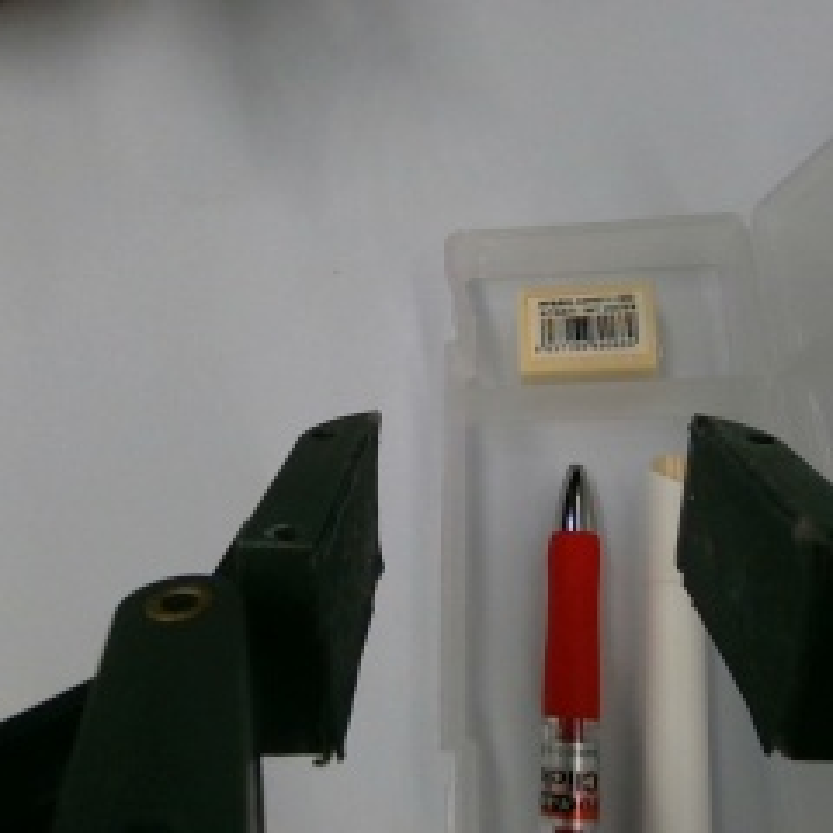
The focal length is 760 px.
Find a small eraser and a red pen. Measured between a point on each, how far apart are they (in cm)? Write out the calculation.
Small eraser: pixel (588, 321), depth ≈ 17.8 cm
Red pen: pixel (574, 609), depth ≈ 15.9 cm
Offset across the image ≈ 6.3 cm
Depth offset = 17.8 - 15.9 = 1.9 cm
Straight-line distance = sqrt(offset across the image^2 + depth offset^2) = sqrt(6.3^2 + 1.9^2) = 6.6 cm
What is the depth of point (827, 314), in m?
0.170
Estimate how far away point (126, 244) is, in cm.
22.2
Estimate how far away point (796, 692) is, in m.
0.072
